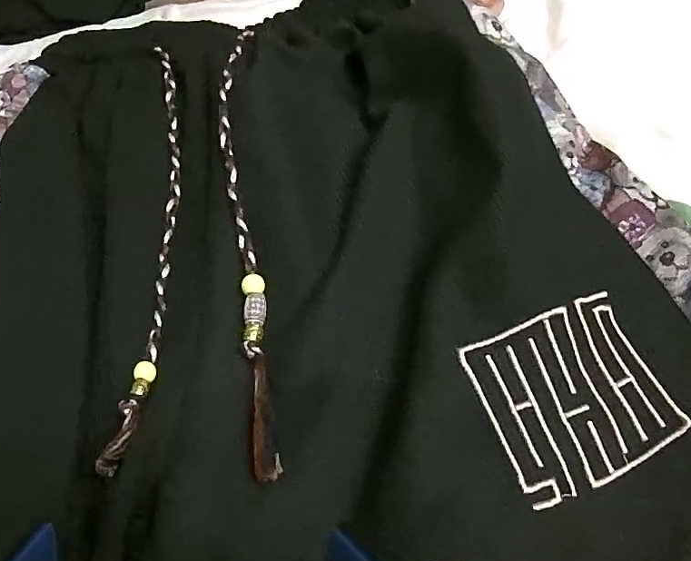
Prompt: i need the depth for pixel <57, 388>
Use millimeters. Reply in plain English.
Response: Pixel <57, 388> appears at a camera distance of 316 millimeters.

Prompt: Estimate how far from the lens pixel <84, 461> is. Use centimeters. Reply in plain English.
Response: Pixel <84, 461> sits 28.9 centimeters from the camera.

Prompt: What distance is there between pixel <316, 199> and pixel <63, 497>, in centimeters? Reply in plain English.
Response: Taking depth into account, pixel <316, 199> and pixel <63, 497> are 19.4 centimeters apart.

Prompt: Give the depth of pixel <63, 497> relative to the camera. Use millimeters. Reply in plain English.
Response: Measured from the camera, pixel <63, 497> is 277 millimeters away.

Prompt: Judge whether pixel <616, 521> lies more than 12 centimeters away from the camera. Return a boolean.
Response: true

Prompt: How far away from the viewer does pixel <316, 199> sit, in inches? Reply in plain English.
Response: From the lens, pixel <316, 199> is about 13.7 inches away.

